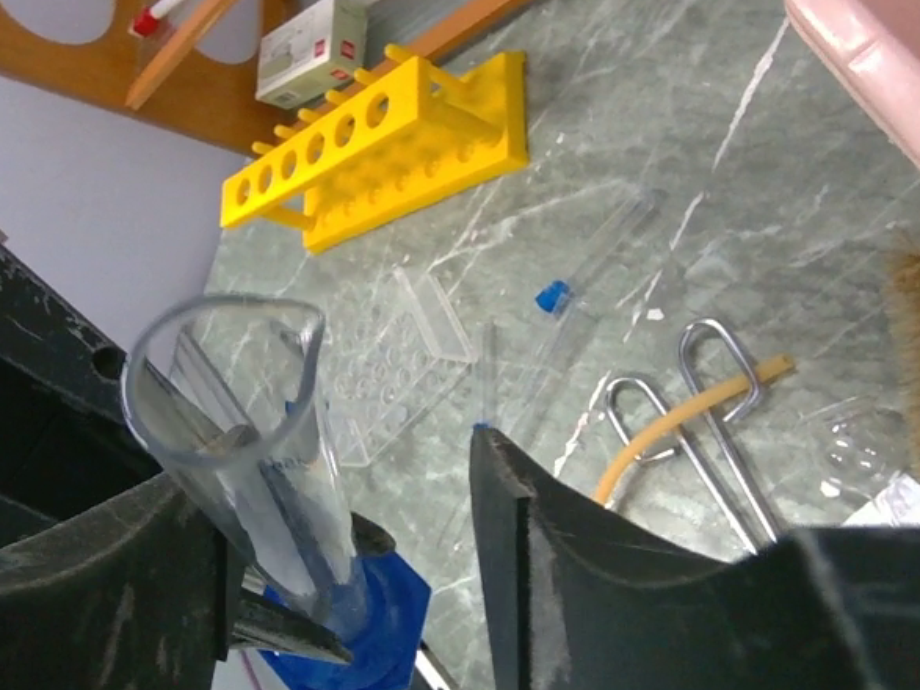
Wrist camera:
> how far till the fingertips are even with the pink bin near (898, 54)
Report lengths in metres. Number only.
0.070
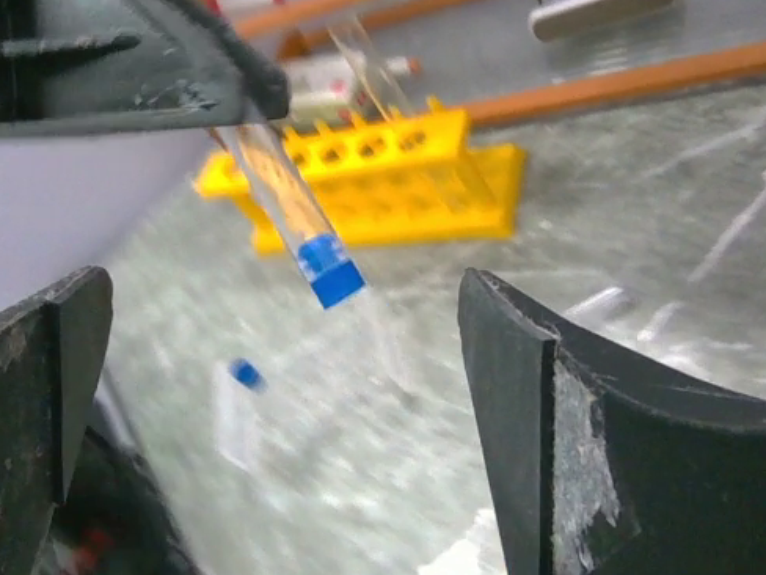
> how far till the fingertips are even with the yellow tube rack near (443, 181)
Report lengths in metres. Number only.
0.230
